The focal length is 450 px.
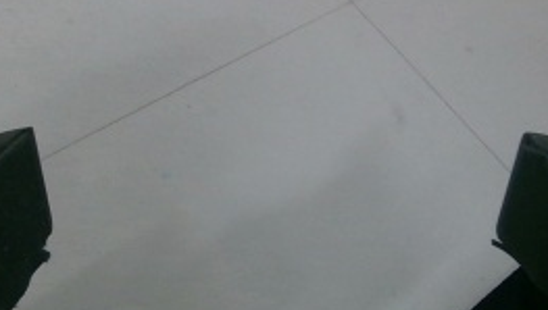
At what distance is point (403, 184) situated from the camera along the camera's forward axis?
0.148 m

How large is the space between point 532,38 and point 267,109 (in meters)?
0.114

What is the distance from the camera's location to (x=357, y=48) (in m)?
0.170

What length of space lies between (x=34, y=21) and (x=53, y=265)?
8.6 cm

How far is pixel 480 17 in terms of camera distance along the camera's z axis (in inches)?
7.40

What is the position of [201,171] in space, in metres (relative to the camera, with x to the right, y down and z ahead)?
(-0.023, 0.005, 0.138)

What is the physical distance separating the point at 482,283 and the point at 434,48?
88 millimetres

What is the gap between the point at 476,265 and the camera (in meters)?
0.139

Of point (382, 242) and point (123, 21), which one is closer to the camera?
point (382, 242)

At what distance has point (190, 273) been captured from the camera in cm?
12.3

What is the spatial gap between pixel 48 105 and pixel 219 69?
0.185 ft

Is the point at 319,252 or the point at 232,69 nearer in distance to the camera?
the point at 319,252

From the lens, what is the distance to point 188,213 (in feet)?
0.430

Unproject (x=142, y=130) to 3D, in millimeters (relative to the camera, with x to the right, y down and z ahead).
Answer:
(-41, -8, 141)

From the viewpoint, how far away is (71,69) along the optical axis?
146 millimetres

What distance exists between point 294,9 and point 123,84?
7.0cm

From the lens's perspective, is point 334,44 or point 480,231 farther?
point 334,44

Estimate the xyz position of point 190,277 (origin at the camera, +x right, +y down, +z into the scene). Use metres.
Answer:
(-0.023, 0.034, 0.123)

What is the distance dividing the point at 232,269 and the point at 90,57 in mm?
85

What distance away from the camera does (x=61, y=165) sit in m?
0.131

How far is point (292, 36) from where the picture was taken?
16.8 cm
